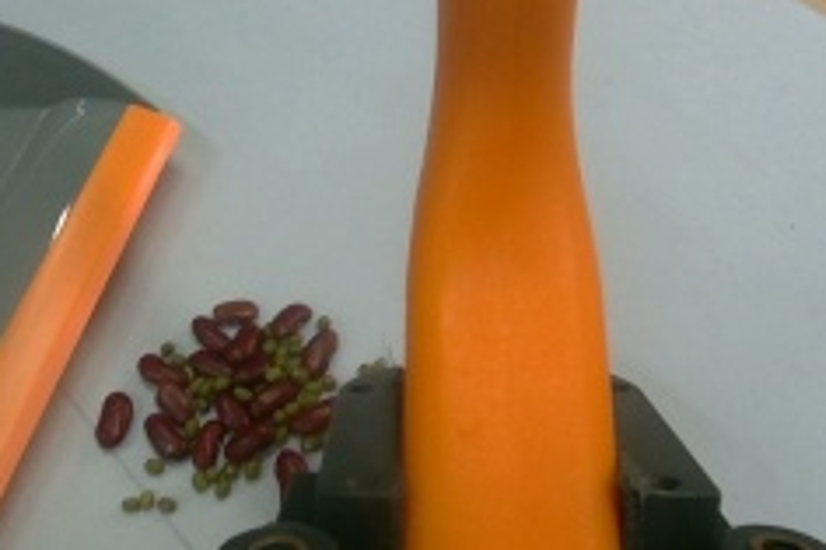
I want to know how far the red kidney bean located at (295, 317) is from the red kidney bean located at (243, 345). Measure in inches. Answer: 0.7 inches.
